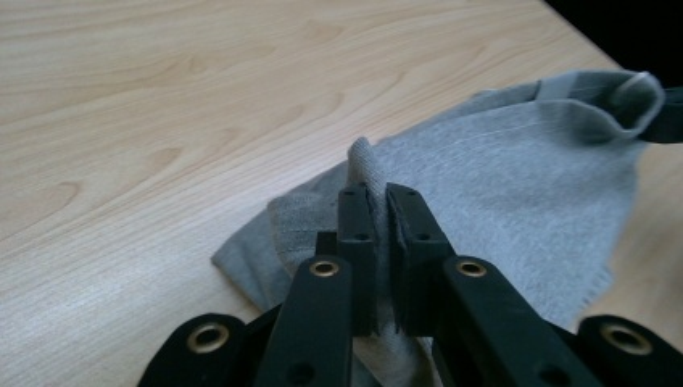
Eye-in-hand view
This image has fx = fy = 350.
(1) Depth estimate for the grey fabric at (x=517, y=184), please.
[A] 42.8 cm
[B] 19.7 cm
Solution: B
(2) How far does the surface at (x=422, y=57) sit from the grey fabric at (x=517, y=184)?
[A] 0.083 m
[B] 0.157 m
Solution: B
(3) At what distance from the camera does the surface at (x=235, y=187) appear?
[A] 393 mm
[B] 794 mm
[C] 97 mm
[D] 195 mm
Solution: D
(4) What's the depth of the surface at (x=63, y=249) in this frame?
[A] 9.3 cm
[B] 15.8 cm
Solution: B
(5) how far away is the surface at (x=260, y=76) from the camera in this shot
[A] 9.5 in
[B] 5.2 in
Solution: A
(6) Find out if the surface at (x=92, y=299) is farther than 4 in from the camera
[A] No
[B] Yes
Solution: B
